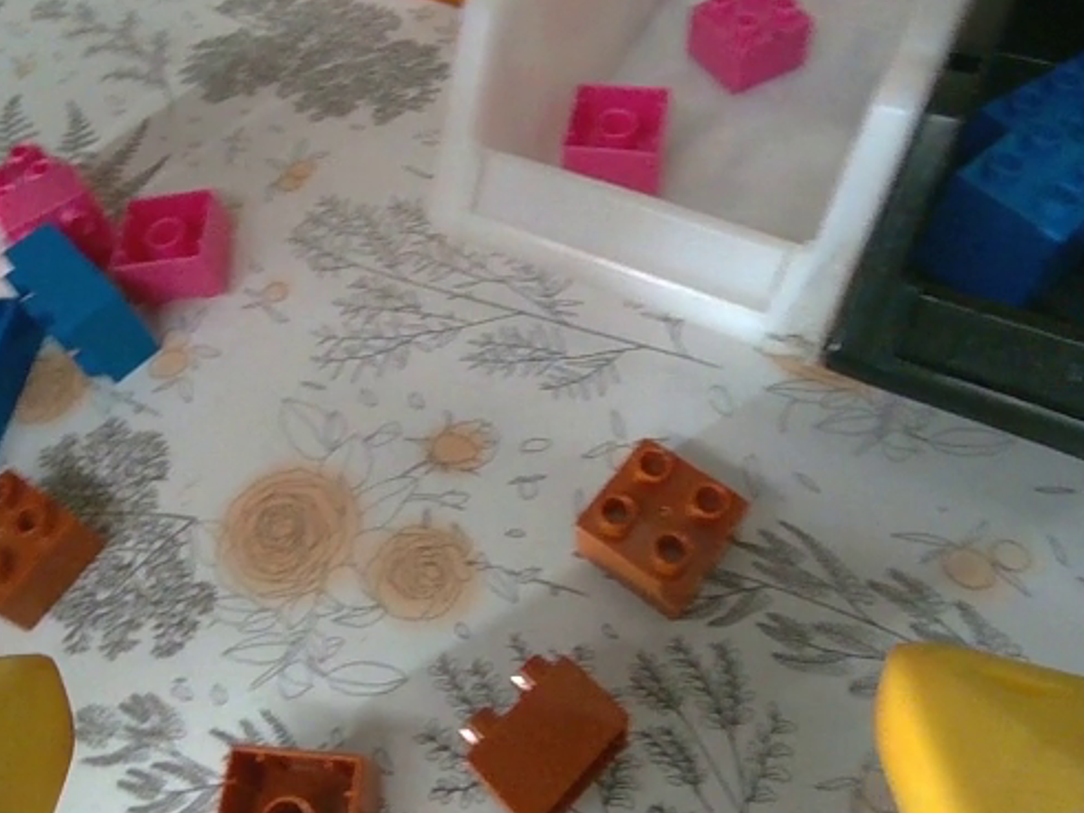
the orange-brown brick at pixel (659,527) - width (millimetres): 32
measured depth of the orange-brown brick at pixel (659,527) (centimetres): 21.1
